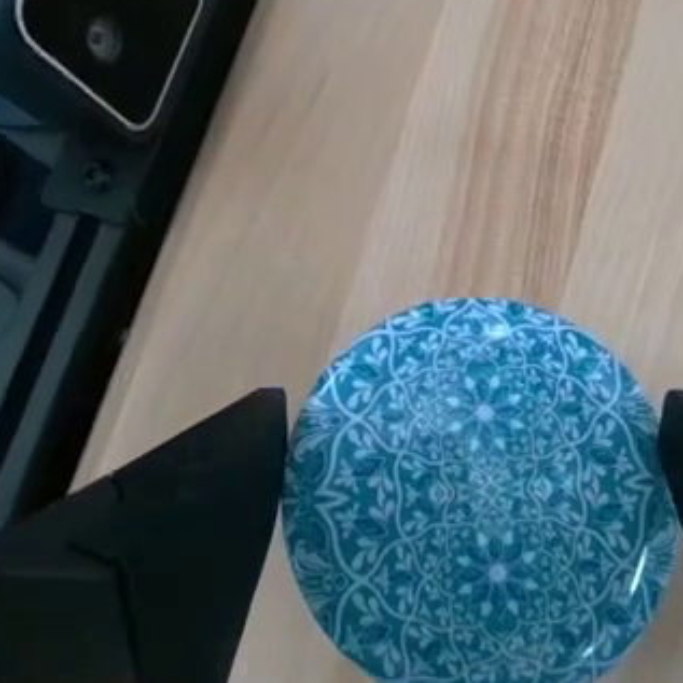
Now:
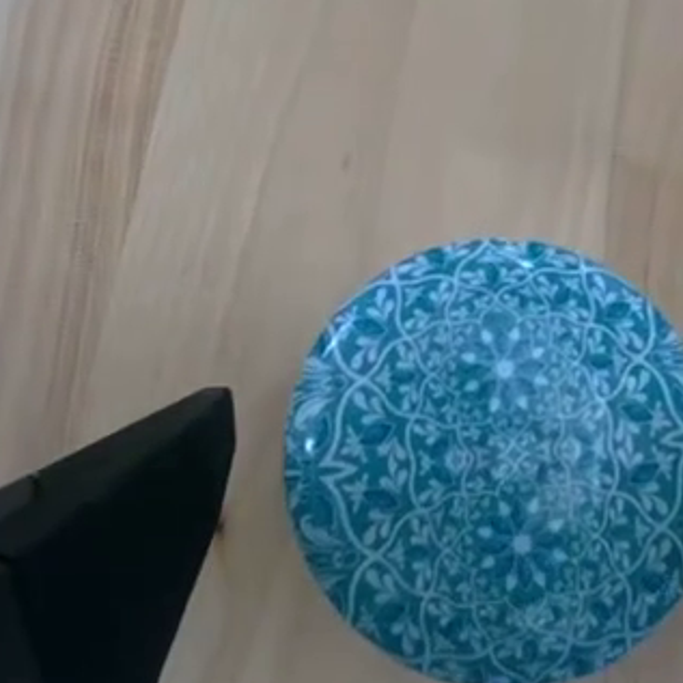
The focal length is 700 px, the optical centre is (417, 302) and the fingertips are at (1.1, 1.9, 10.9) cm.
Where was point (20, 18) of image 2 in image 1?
[482, 77]
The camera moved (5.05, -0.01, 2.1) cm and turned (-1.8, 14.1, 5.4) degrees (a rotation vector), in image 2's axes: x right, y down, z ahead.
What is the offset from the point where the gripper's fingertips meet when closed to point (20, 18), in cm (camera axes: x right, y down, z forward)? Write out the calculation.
In image 1: (482, 77)
Lens distortion: small
Corrected for the turn = (482, 77) rotated by (1.8, -14.1, -5.4) degrees = (286, 53)
Shift in x = 286 - 20 = 266 px
Pixels from centre = 286 - 417 = -131 px
Depth = (focal length · move right - pixels from centre · move ahead) / shift = (700 · 5.05 - (-131) · 2.1) / 266 = (3535 - (-275.1)) / 266 = 3810.1 / 266 = 14.3 cm
Right of the camera = (x - centre x) · depth / focal length = (20 - 417) · 14.3 / 700 = -8.1 cm
Down from the camera = (y - centre y) · depth / focal length = (18 - 302) · 14.3 / 700 = -5.8 cm
Offset = (right, down, depth) - fingertips = (-8.1, -5.8, 14.3) - (1.1, 1.9, 10.9) = (-9.2, -7.7, 3.4) cm
Between the fingers? no
